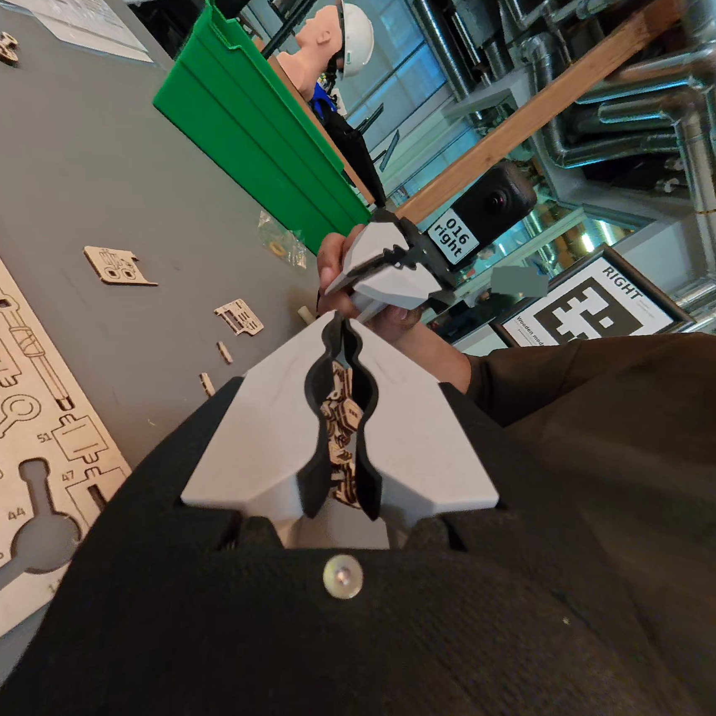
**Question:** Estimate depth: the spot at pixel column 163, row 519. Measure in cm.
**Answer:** Around 6.1 cm.

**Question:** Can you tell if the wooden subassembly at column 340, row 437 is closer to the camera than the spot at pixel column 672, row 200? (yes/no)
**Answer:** Yes.

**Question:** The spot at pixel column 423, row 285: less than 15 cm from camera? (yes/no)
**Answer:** No.

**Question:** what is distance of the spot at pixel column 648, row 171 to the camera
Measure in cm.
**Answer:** Around 295.7 cm.

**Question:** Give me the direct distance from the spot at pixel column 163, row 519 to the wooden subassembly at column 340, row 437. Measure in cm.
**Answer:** Around 14.9 cm.

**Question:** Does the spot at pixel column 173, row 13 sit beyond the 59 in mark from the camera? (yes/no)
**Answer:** Yes.

